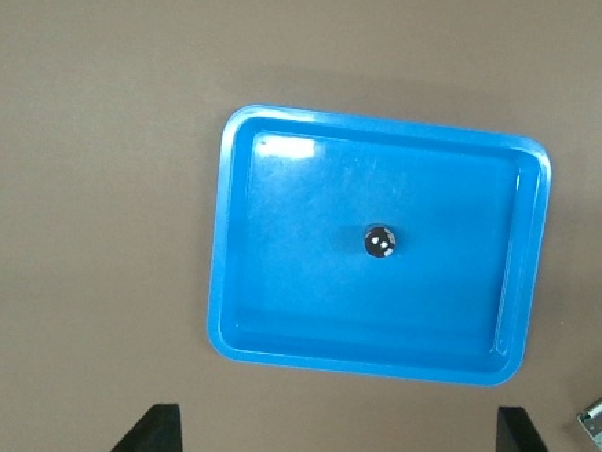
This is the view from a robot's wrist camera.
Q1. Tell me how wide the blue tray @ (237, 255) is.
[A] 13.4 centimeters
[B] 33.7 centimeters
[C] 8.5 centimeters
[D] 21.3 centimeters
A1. [B]

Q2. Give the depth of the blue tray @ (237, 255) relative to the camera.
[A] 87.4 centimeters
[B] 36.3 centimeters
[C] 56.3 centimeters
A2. [C]

